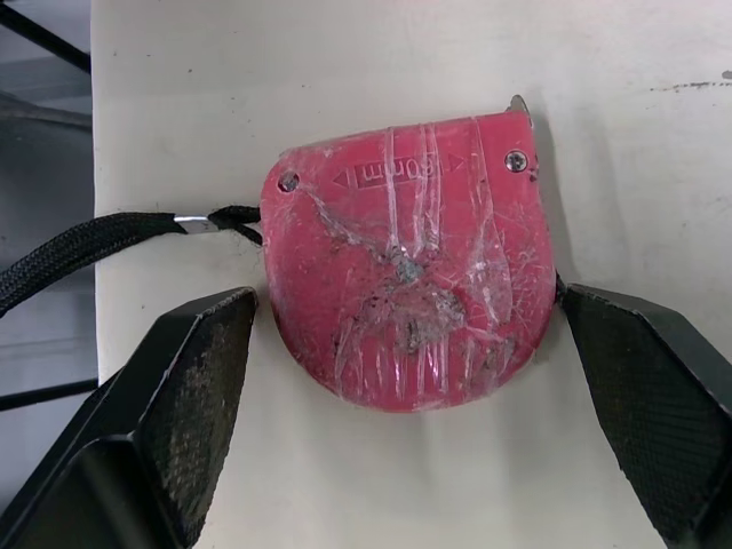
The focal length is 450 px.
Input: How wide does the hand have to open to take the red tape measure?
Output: 5.7 centimeters.
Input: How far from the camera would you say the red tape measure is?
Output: 8.6 centimeters.
